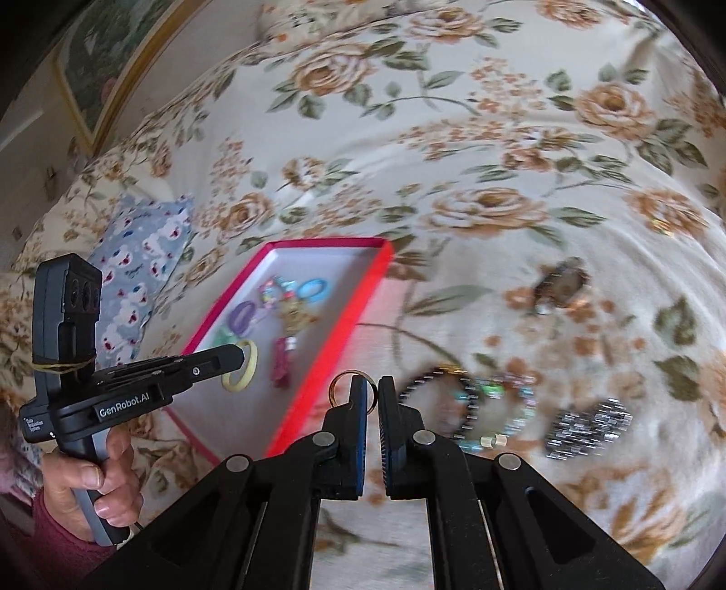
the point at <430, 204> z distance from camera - 14 inches.
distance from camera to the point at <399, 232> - 14 inches.
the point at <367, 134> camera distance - 19 inches.
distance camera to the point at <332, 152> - 20 inches.
